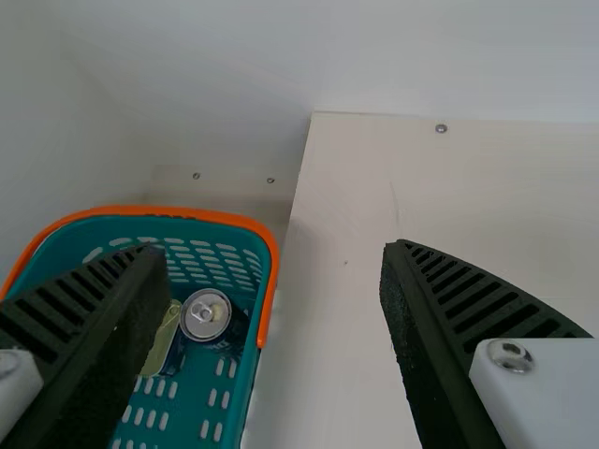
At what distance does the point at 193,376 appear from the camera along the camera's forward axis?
1.606 ft

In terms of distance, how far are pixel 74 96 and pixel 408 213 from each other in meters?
0.470

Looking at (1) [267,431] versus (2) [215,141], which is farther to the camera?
(2) [215,141]

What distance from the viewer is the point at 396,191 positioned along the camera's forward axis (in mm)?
430

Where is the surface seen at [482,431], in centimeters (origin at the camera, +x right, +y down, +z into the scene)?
(3.1, 3.6, 6.0)

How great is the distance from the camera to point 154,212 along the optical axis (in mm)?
405

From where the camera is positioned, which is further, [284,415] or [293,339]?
[293,339]

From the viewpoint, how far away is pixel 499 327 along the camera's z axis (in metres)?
0.080

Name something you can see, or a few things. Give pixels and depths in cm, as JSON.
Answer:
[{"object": "can", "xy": [207, 315], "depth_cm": 37.0}, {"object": "basket", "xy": [270, 247], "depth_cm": 34.9}]

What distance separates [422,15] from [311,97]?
0.549ft

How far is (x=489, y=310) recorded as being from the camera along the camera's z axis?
83 millimetres

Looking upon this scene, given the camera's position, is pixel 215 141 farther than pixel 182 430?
Yes

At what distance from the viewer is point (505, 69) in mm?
399

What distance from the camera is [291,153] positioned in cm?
59.4

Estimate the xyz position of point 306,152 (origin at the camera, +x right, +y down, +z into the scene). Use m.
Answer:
(0.009, -0.086, 0.473)

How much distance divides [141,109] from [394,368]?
1.643ft

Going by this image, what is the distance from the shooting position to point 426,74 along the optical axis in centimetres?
42.1

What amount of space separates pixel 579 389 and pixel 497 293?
2.9 centimetres
